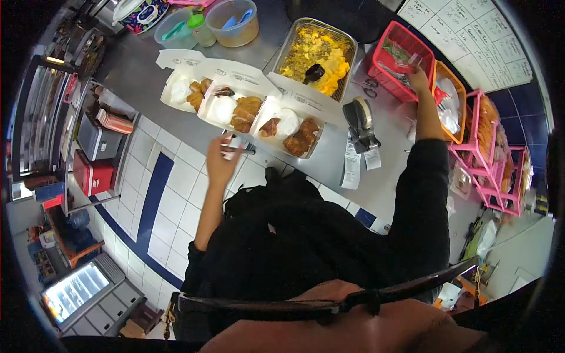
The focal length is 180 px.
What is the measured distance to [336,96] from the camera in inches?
19.12

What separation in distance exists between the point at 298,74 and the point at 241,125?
0.749 ft

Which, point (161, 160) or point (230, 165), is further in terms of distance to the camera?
point (161, 160)

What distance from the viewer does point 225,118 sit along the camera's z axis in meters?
0.502

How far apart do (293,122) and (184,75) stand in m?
0.430

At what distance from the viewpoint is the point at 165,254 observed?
147.5 cm

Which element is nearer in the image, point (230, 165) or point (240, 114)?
point (230, 165)

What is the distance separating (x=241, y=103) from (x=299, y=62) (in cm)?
22.3

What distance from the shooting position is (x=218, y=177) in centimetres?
38.8

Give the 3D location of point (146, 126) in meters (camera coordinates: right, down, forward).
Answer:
(-1.312, -0.467, 1.335)

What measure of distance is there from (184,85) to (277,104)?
31.8 cm

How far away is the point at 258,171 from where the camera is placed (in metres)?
1.375

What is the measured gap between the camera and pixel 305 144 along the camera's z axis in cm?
50.6

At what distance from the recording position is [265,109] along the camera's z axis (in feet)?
1.697

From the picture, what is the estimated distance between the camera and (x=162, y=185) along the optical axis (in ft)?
4.628

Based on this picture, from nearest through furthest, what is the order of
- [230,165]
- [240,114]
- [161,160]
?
[230,165], [240,114], [161,160]

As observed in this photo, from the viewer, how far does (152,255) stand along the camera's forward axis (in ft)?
4.921

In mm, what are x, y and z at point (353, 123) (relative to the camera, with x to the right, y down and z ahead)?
(204, -153, 489)

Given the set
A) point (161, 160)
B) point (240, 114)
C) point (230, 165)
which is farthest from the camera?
point (161, 160)

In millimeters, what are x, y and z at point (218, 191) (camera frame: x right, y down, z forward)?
(-147, 36, 391)

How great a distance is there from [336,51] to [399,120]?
0.375m

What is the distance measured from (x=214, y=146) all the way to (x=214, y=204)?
13.3 centimetres
